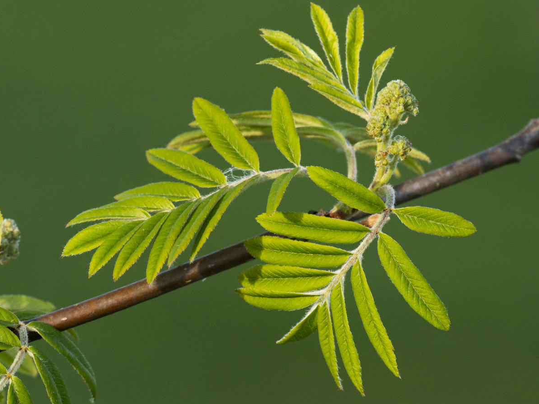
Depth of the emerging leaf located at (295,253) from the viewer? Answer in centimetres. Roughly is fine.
20 centimeters

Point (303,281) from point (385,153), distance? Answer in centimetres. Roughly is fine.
4 centimeters

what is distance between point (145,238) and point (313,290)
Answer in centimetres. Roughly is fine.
5 centimeters

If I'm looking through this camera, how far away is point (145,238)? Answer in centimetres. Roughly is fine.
21 centimeters

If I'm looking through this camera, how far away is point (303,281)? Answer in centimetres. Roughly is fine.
20 centimeters

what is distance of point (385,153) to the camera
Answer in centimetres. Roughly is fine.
21 centimeters

